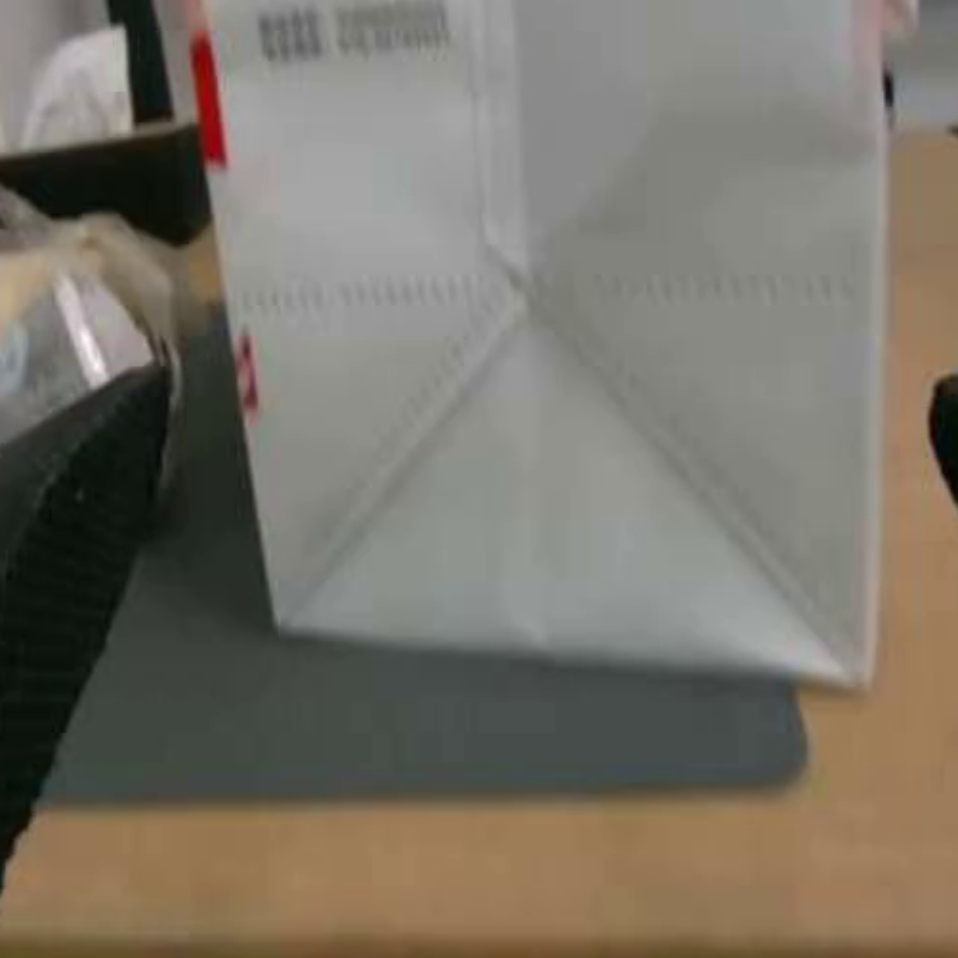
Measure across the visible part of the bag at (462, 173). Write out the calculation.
True size ≈ 18.8 cm
Edge pixels: (212, 173), (882, 173)
Size in the image = 882 - 212 = 670 px
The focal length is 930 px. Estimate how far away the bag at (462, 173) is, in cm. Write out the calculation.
Distance = focal length · true size / size in the image = 930 · 18.8 / 670 = 26.1 cm
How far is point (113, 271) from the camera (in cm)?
50.2
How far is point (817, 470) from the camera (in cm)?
24.9
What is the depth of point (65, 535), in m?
0.091
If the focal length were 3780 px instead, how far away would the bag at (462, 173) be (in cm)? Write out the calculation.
Distance = focal length · true size / size in the image = 3780 · 18.8 / 670 = 106.1 cm
